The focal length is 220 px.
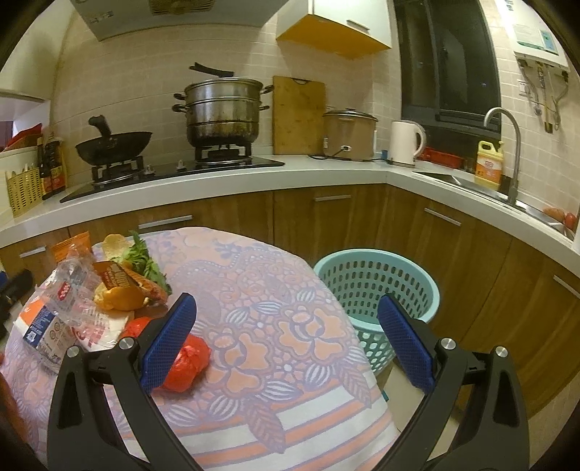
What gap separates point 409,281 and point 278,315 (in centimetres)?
36.5

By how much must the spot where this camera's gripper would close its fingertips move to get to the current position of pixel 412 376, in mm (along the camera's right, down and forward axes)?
(48, 20, -63)

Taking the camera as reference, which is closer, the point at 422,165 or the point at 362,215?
the point at 362,215

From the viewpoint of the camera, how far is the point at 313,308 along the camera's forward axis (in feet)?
0.928

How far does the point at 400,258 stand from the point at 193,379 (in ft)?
1.625

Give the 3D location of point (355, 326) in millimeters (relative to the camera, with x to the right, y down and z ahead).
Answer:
(103, 142, 318)

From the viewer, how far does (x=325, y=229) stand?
75.5cm

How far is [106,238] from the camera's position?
0.974 ft

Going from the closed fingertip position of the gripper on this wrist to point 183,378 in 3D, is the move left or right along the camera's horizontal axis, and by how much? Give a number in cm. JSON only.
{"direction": "left", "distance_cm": 9.4}

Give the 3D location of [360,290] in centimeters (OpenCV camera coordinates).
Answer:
(19.2, 14.6, 56.7)

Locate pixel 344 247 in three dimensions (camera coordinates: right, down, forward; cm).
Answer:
(20.8, 4.2, 83.0)

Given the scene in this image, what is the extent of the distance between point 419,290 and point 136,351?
1.712ft

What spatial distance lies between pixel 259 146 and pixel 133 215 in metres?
0.802

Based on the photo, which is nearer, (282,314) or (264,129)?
(282,314)

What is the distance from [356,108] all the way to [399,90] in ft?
1.133

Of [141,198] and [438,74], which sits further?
[438,74]

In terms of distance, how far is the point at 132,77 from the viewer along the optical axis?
65.3 centimetres

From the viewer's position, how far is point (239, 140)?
734 mm

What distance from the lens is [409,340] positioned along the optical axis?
7.4 cm

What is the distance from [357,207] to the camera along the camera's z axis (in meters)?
0.782

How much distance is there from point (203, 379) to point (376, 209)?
81.4 cm

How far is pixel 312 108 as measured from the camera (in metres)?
1.108

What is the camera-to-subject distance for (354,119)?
87.9cm

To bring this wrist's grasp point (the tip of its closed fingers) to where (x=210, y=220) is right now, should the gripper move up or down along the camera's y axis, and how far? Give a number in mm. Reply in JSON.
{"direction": "up", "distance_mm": 79}

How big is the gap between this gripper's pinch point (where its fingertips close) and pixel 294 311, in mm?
161

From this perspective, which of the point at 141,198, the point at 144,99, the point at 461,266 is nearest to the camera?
the point at 141,198

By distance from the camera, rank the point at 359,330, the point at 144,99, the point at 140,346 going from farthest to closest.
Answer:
1. the point at 144,99
2. the point at 359,330
3. the point at 140,346
